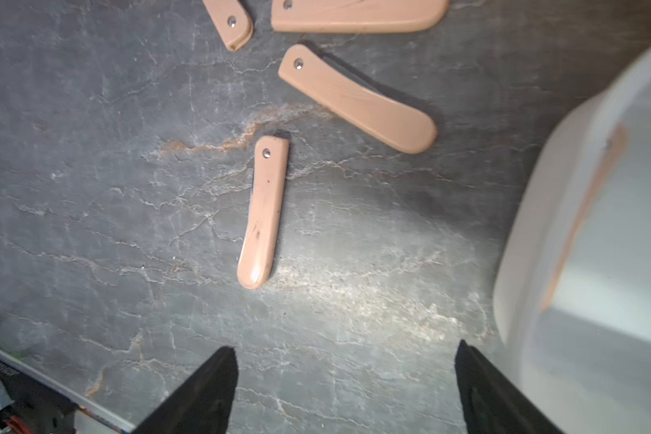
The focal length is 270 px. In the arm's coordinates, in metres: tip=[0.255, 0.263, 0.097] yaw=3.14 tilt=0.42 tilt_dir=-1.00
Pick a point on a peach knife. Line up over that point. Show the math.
Peach knife: pixel (399, 6)
Where the gripper would land: (373, 279)
Gap right in the image: about 0.013 m
Gap up in the image: about 0.143 m
Image right, in the arm's axes = (cos(yaw), sin(yaw)) = (cos(3.14), sin(3.14)) = (-1.000, 0.002)
Image up, in the arm's axes = (-sin(yaw), cos(yaw)) = (-0.002, -1.000)
Move = gap right * image right + gap up * image up = 0.013 * (-1.000, 0.002) + 0.143 * (-0.002, -1.000) = (-0.013, -0.143) m
New position = tip + move = (0.255, 0.263) + (-0.013, -0.143) = (0.242, 0.120) m
Distance to move = sqrt((-0.013)^2 + (-0.143)^2) = 0.144 m
Lined up already (within 0.02 m)? 0.144 >= 0.02, so no
